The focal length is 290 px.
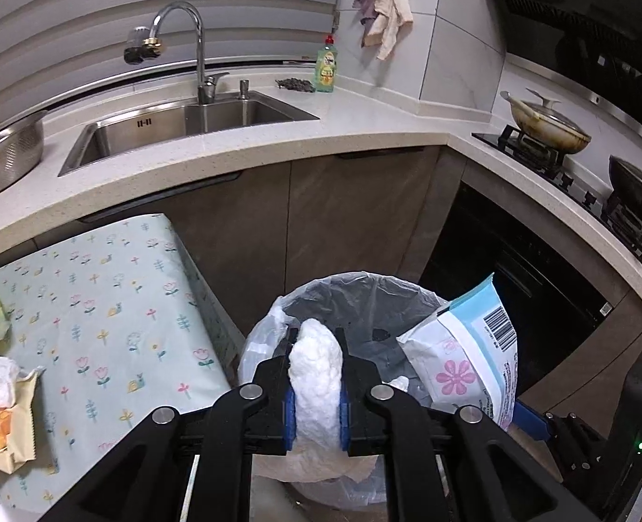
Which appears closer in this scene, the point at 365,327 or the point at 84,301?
the point at 84,301

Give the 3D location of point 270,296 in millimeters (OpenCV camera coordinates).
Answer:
(-135, 94, 760)

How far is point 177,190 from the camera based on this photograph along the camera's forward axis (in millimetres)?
420

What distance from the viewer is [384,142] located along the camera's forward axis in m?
0.614

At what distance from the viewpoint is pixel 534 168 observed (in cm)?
63.8

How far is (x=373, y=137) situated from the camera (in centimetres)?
58.7

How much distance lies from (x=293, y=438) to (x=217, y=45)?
1095 mm

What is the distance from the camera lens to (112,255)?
1.046 feet

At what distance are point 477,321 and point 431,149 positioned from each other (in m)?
0.730

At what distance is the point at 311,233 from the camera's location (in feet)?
2.281

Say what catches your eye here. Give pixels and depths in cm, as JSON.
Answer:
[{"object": "crumpled paper towel", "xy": [317, 379], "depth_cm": 8.8}, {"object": "table", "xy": [94, 294], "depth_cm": 26.7}]

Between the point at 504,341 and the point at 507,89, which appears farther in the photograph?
the point at 507,89

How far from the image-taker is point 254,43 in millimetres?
811

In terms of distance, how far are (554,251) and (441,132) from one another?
0.452 m

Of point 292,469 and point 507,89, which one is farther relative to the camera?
point 507,89

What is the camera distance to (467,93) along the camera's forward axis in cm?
87.7

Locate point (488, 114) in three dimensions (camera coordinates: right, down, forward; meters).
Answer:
(0.755, -0.657, 1.024)

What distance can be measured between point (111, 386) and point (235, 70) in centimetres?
100.7
